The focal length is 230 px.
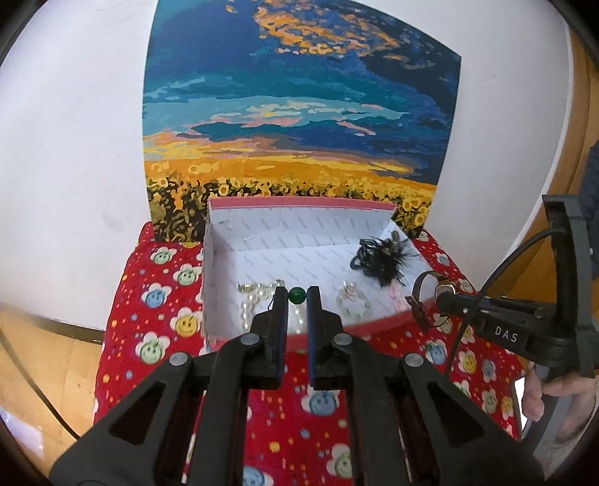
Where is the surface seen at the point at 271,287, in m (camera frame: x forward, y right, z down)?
(0.277, -0.030, 0.060)

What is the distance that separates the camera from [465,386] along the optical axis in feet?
0.60

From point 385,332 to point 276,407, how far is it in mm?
155

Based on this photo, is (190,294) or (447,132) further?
(447,132)

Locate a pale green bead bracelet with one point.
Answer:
(352,301)

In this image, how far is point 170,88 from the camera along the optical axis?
0.21m

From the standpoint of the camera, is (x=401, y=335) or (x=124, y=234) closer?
(x=401, y=335)

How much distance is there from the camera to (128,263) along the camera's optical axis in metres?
0.27

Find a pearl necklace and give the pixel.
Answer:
(251, 299)

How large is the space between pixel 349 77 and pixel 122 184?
389 millimetres

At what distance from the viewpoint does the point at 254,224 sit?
1.001ft

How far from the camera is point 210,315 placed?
0.21m

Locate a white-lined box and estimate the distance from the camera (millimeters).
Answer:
(225, 254), 314 millimeters

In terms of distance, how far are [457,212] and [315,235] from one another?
0.42 m

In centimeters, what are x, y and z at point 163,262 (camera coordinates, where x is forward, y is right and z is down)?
(28.5, -18.6, 3.3)

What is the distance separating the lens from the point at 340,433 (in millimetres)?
152

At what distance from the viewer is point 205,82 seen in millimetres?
217

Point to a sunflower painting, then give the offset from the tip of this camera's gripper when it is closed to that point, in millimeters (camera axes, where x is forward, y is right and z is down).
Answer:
(300, 112), offset (135, 6, -197)

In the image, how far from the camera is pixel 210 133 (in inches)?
10.05

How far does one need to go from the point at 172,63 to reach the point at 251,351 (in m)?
0.31

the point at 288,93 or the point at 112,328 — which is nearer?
the point at 112,328

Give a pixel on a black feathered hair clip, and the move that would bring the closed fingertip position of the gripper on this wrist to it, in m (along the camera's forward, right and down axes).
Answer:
(386,260), offset (0.166, 0.123, -0.005)

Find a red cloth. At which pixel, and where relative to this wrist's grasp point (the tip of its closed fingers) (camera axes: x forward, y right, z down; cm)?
(157, 299), offset (10.6, -16.8, 4.0)
